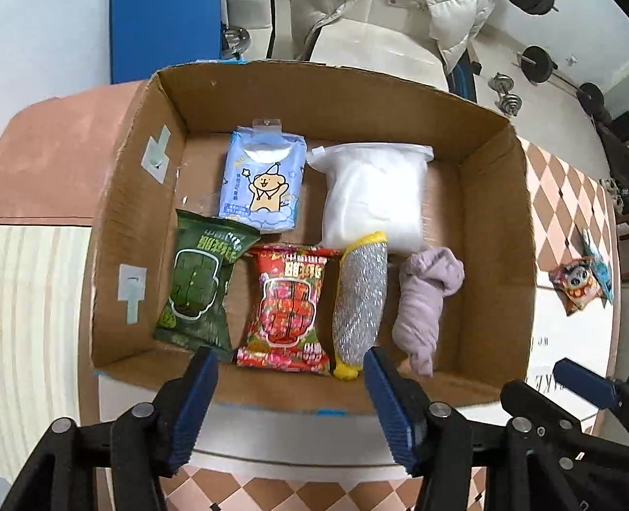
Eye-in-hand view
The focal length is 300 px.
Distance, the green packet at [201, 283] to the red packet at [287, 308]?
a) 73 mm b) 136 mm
a)
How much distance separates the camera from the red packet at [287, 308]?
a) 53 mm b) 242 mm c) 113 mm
b)
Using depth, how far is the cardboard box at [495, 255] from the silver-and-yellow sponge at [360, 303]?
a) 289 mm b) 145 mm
b)
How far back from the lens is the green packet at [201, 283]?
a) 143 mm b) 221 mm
b)
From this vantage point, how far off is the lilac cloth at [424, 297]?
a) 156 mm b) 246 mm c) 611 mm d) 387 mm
b)
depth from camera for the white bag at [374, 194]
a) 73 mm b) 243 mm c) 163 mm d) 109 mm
b)
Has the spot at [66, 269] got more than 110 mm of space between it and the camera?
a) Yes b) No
a)
